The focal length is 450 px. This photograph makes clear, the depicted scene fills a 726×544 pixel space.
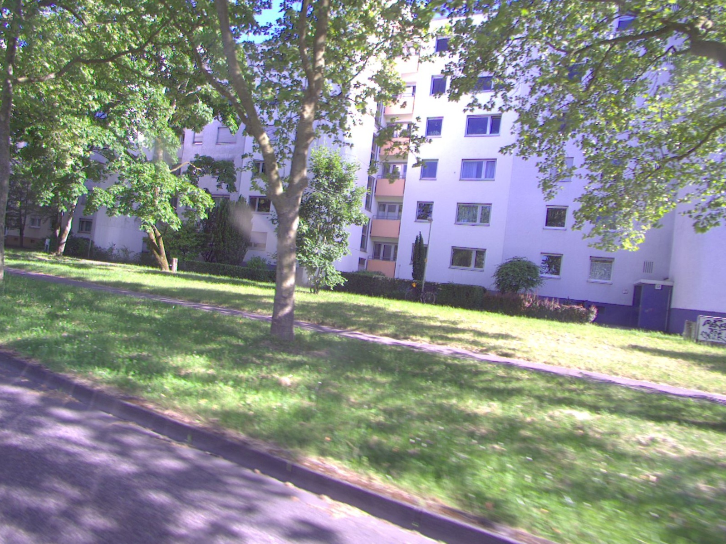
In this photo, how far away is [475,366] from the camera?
29.6ft

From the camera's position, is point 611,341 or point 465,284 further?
point 465,284

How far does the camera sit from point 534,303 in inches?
867

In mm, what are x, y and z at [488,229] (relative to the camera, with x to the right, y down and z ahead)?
(7802, -2586, 28238)

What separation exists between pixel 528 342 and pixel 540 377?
206 inches

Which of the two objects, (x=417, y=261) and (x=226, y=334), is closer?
(x=226, y=334)

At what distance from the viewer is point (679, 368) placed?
11870mm

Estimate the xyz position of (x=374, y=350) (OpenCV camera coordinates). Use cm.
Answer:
(23, 157, 924)

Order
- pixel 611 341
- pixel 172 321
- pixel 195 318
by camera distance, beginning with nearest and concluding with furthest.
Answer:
pixel 172 321 → pixel 195 318 → pixel 611 341

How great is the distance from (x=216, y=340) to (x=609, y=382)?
8.25 metres

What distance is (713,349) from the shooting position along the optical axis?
15095 millimetres

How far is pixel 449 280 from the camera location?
2899 cm

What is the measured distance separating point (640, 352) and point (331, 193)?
1354 cm

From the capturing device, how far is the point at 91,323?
26.0 ft

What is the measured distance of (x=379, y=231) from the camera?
3124cm

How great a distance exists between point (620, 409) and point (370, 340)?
18.4ft

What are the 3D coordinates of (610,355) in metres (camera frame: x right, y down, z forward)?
(7.15, 2.32, 13.03)

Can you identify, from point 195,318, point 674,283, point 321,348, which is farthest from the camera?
point 674,283

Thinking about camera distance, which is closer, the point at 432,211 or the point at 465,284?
the point at 465,284

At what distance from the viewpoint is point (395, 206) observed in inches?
1251

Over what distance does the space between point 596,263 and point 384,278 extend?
12.2 metres

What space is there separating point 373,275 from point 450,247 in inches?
248

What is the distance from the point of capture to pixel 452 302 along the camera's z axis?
23.8 metres
